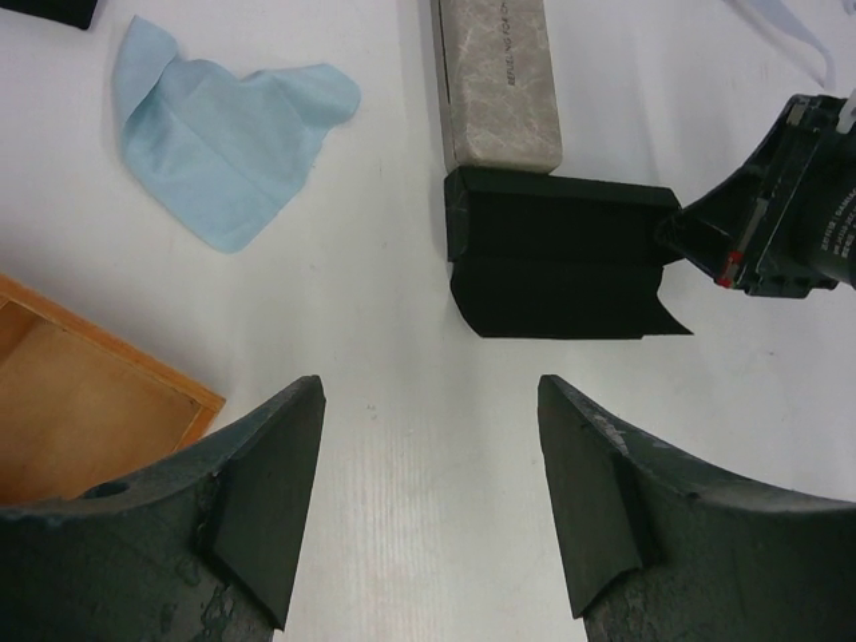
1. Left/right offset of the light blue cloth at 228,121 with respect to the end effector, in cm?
left 10.1
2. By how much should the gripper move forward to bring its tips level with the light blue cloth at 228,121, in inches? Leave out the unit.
6.4
